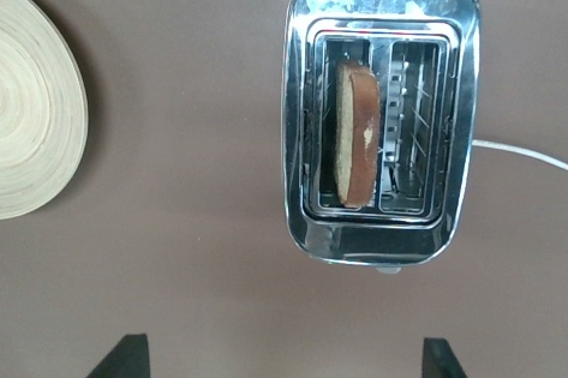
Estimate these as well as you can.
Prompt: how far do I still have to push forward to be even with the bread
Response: 6.7 inches.

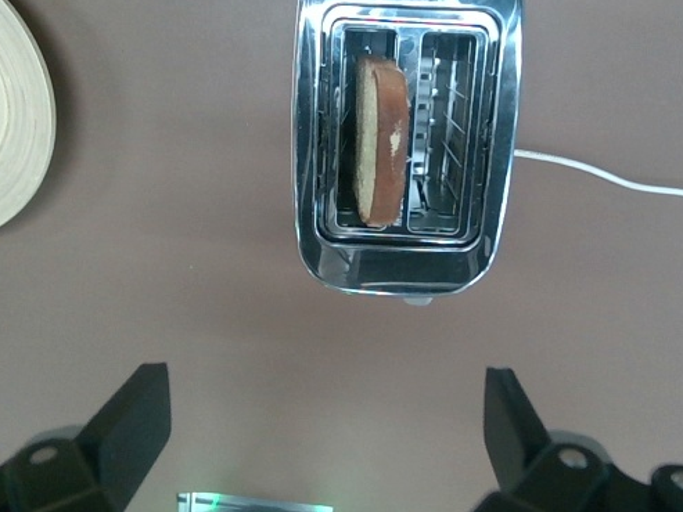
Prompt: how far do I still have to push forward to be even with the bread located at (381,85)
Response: 6.4 inches.

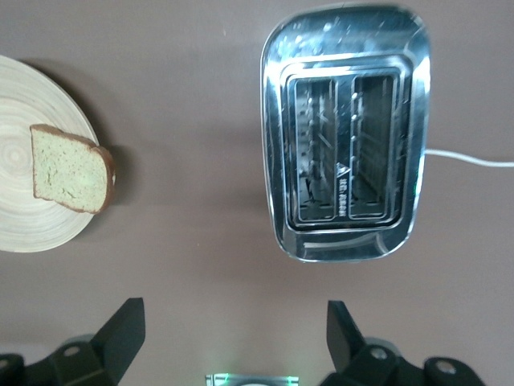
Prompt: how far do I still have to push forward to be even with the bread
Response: 12.0 inches.

